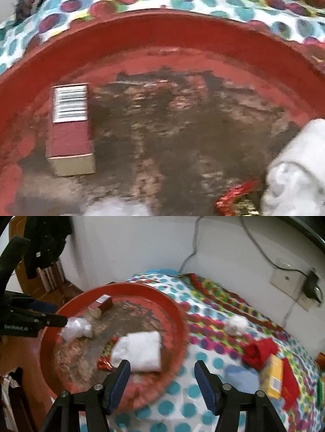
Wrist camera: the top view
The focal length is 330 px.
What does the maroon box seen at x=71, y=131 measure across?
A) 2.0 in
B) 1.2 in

B

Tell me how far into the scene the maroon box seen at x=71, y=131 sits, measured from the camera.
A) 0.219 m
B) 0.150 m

A

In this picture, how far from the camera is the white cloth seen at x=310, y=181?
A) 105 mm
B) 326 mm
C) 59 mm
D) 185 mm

D

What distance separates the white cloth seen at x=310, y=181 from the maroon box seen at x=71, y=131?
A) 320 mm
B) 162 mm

B

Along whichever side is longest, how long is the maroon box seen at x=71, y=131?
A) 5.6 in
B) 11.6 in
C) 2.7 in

C

